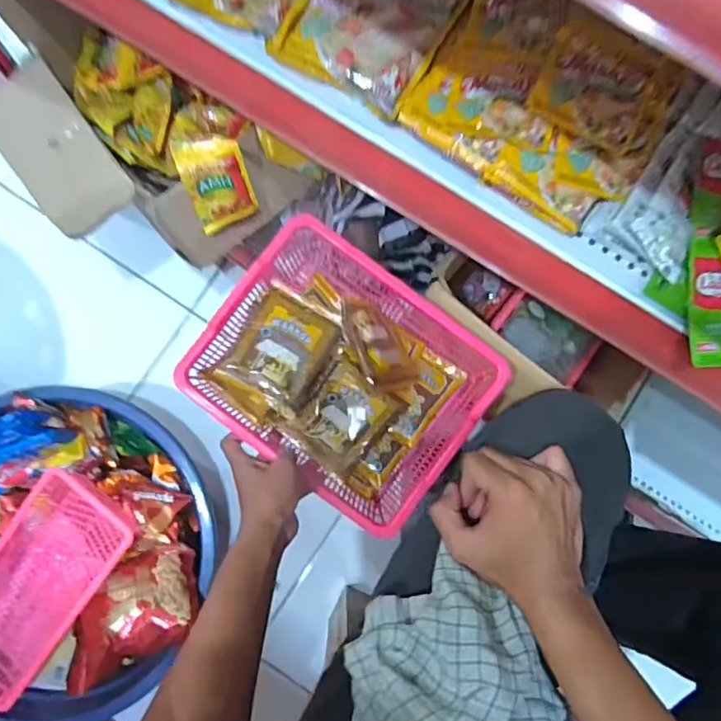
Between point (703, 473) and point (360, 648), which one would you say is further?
point (703, 473)

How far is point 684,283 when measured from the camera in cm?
46.7

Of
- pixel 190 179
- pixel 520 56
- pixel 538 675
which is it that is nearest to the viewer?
pixel 538 675

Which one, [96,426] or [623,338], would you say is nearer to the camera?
[623,338]

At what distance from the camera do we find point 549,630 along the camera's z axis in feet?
1.19

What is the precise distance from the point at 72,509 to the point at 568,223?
66.0cm

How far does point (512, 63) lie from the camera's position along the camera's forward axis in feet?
1.57

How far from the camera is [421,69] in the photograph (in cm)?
48.6

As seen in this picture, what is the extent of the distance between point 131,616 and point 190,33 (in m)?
0.65

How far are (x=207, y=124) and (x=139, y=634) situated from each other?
2.037 feet

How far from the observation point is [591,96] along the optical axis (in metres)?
0.45

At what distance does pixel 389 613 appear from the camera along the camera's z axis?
15.45 inches

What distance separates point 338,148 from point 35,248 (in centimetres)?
166.6

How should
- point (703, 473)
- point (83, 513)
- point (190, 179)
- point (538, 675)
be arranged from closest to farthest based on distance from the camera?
point (538, 675), point (190, 179), point (83, 513), point (703, 473)

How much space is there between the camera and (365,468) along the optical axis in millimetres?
625

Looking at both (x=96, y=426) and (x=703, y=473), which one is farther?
(x=703, y=473)

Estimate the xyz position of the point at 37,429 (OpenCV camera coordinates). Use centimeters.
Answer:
(-42.9, 9.4, 72.5)

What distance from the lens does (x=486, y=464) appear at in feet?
1.32

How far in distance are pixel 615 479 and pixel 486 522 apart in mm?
141

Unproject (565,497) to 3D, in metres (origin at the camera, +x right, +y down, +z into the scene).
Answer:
(0.147, 0.101, 0.403)

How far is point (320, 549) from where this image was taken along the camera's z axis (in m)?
0.92

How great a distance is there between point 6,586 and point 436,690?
0.62 m

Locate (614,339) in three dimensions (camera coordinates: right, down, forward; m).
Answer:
(0.226, -0.016, 0.510)
